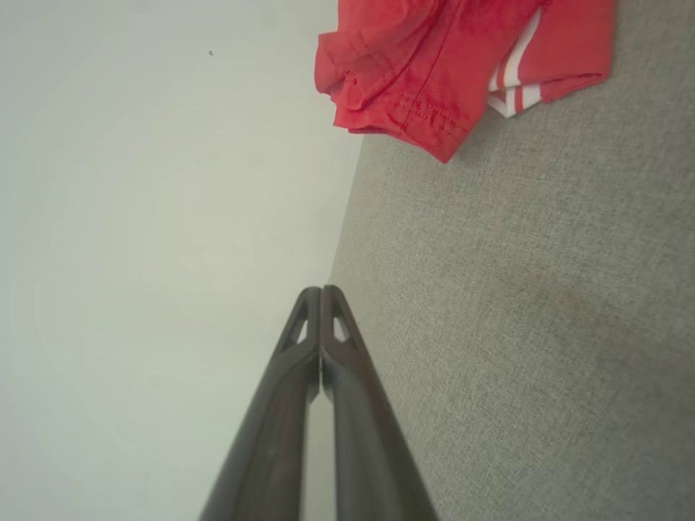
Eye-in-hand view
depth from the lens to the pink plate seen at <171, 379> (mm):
not in this picture
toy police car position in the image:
no toy police car in this image
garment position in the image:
<444, 66>
